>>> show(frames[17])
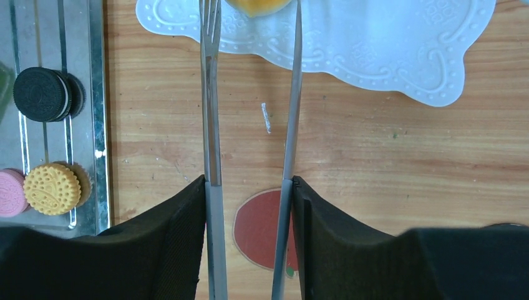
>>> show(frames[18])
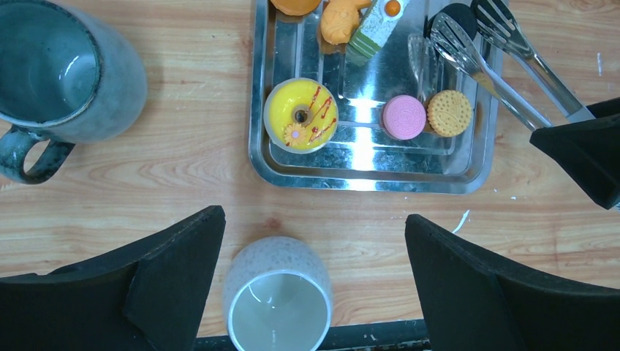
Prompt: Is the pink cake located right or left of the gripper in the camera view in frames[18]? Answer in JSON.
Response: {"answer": "right"}

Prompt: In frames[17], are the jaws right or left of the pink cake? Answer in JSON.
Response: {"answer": "right"}

